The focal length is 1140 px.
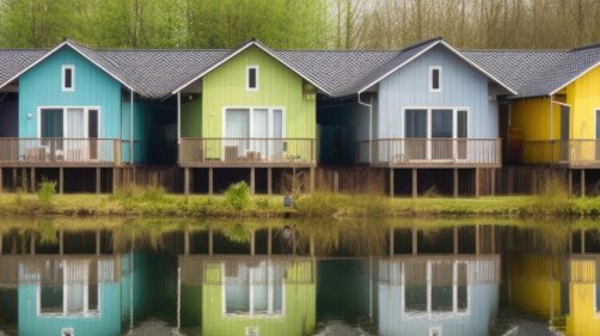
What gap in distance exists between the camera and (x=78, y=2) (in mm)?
62231

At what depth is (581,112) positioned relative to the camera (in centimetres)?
4207

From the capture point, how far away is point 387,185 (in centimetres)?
4193

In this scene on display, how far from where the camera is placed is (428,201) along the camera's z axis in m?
38.9

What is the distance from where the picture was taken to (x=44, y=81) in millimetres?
42497

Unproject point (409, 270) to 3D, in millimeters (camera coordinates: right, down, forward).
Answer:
(2324, 2183, 24104)

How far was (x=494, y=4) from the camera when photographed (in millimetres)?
64703

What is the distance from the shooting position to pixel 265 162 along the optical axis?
136 feet

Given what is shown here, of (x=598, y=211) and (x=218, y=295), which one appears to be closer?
(x=218, y=295)

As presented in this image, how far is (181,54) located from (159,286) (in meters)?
27.7

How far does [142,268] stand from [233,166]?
57.0 feet

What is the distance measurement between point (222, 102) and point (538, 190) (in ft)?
39.5

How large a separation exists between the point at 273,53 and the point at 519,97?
377 inches

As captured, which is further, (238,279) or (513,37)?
(513,37)

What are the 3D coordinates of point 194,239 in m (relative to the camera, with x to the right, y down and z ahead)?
(-2.84, 1.93, 30.62)

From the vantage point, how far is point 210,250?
27.9 m

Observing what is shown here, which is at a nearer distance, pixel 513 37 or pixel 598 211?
pixel 598 211

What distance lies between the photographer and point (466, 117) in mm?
42427

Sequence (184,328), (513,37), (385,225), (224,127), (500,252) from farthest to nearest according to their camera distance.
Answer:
(513,37), (224,127), (385,225), (500,252), (184,328)

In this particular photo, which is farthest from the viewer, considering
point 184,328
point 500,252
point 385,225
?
point 385,225

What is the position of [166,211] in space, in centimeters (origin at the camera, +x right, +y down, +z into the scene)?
(-436, 141, 3736)

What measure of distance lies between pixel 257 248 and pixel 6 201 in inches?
505

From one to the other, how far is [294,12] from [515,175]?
22594 mm
